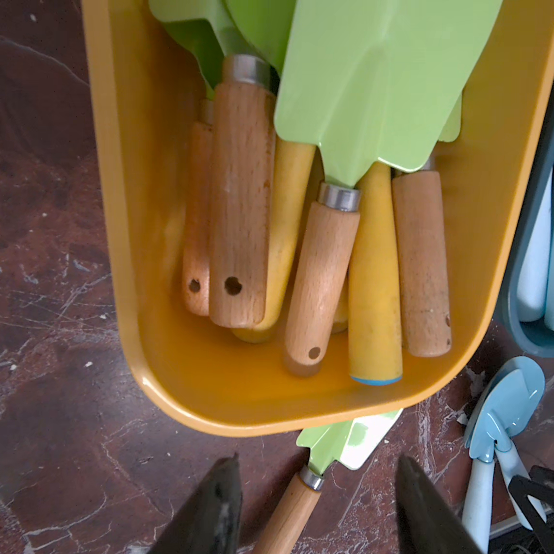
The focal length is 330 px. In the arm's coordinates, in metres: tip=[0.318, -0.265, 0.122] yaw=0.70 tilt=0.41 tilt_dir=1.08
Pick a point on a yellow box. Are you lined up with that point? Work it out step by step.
Yellow box: pixel (219, 382)
Where the gripper would land: (255, 341)
Gap right in the image ≈ -0.021 m
Gap up in the image ≈ -0.005 m
Image right, in the arm's axes = (cos(yaw), sin(yaw)) = (cos(0.70), sin(0.70)) = (0.765, 0.644)
Image up, in the arm's axes = (-sin(yaw), cos(yaw)) = (-0.644, 0.765)
Move = gap right * image right + gap up * image up = -0.021 * (0.765, 0.644) + (-0.005) * (-0.644, 0.765) = (-0.013, -0.017) m
Goal = tip + move = (0.318, -0.265) + (-0.013, -0.017) = (0.305, -0.282) m
Distance to move = sqrt((-0.013)^2 + (-0.017)^2) = 0.021 m
Lined up (within 0.02 m)? 0.021 >= 0.02, so no
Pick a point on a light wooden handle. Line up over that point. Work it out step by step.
Light wooden handle: pixel (416, 188)
Where the gripper would land: (255, 341)
Gap right in the image ≈ 0.072 m
Gap up in the image ≈ 0.071 m
Image right, in the arm's axes = (cos(yaw), sin(yaw)) = (cos(0.70), sin(0.70)) = (0.765, 0.644)
Image up, in the arm's axes = (-sin(yaw), cos(yaw)) = (-0.644, 0.765)
Move = gap right * image right + gap up * image up = 0.072 * (0.765, 0.644) + 0.071 * (-0.644, 0.765) = (0.009, 0.101) m
Goal = tip + move = (0.318, -0.265) + (0.009, 0.101) = (0.327, -0.164) m
Distance to move = sqrt(0.009^2 + 0.101^2) = 0.101 m
Already lined up (within 0.02 m)? 0.101 >= 0.02, so no
